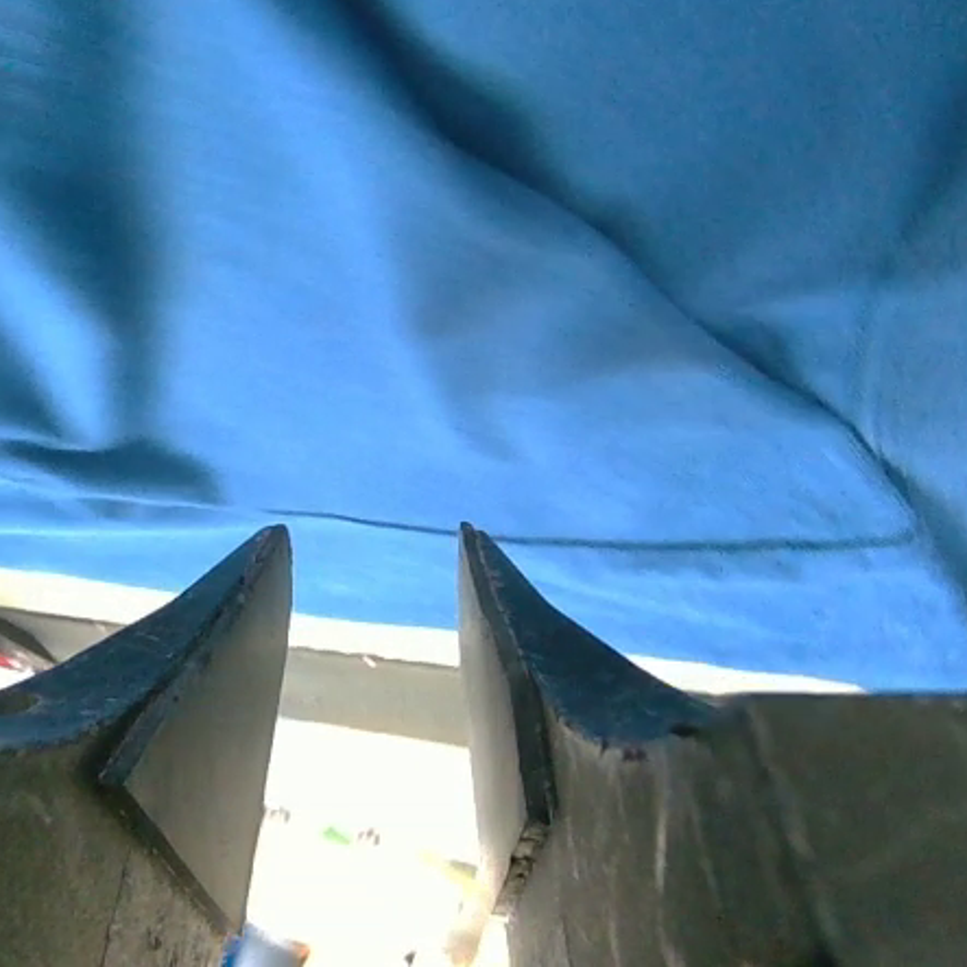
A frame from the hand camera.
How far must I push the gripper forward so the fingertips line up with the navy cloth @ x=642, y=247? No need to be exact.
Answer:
The approach-axis offset between the TCP and the navy cloth is 1 in.
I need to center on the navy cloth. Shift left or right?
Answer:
The side of the gripper that the navy cloth is on is the right.
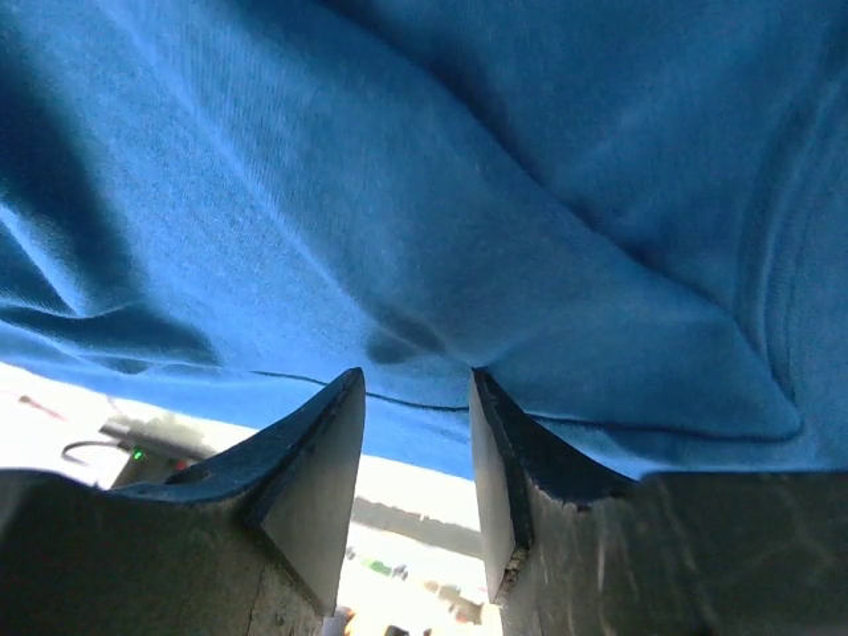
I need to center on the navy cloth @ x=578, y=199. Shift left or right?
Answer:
The side of the gripper that the navy cloth is on is the right.
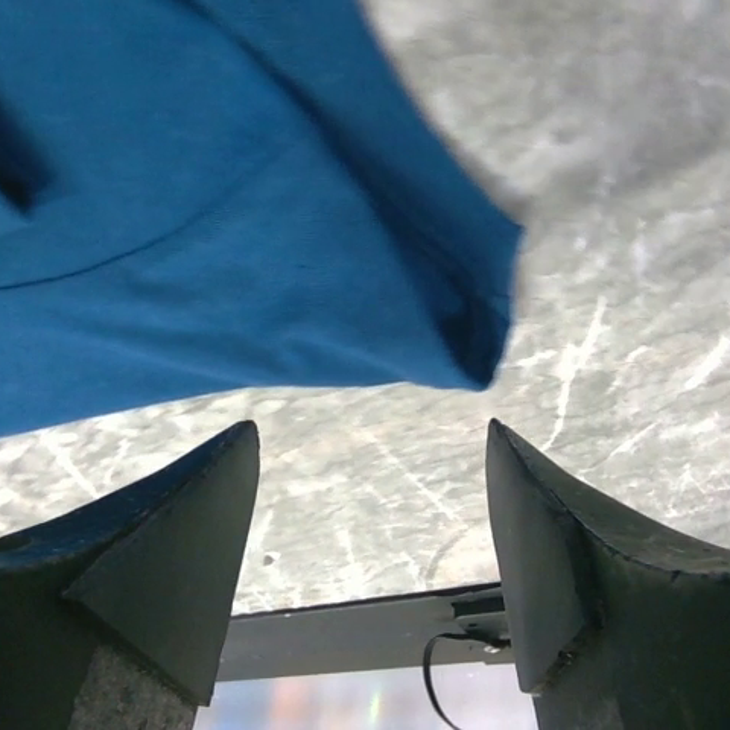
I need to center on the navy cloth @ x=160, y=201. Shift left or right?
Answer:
The side of the gripper that the navy cloth is on is the left.
